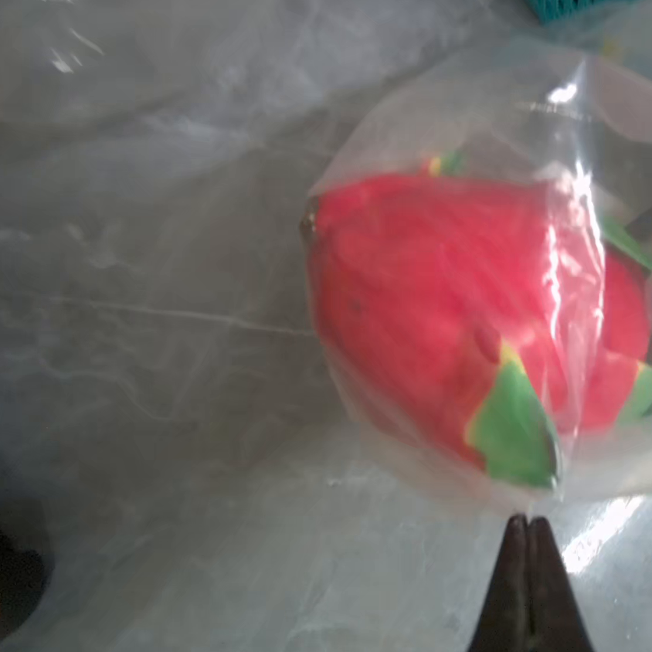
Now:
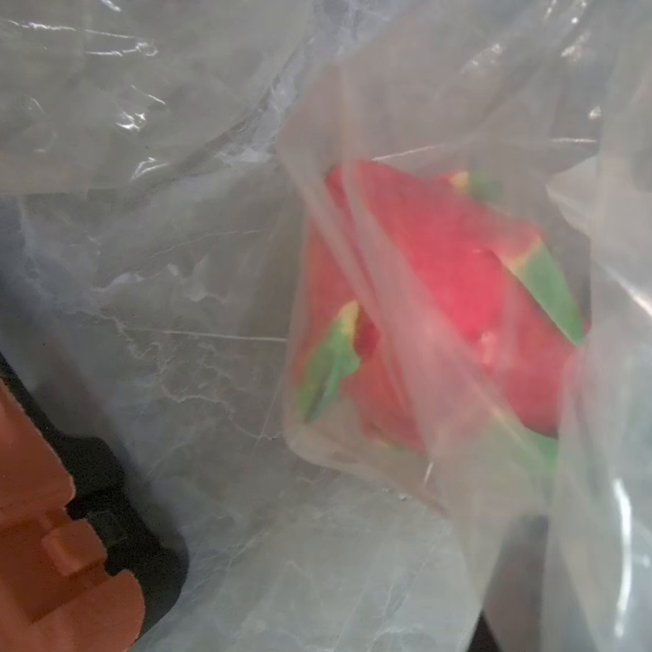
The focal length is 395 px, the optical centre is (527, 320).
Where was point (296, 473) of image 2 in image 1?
[210, 459]
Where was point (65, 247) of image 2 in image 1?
out of view
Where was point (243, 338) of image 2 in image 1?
[158, 311]
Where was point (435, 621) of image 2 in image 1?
[359, 612]
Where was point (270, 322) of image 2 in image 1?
[193, 297]
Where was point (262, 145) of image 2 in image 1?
[202, 118]
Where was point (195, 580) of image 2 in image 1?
[60, 590]
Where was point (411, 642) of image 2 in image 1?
[330, 638]
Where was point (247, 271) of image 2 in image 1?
[171, 242]
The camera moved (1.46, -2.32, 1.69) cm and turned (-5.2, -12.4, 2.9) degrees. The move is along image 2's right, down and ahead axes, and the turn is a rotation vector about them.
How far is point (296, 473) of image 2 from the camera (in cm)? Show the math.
Same point in image 1: (210, 459)
Lens distortion: small, but non-square pixels can throw off triangulation
Depth by eye ≈ 19.8 cm
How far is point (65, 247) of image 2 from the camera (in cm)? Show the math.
Same point in image 1: out of view, so can't triangulate
Depth by eye ≈ 20.9 cm
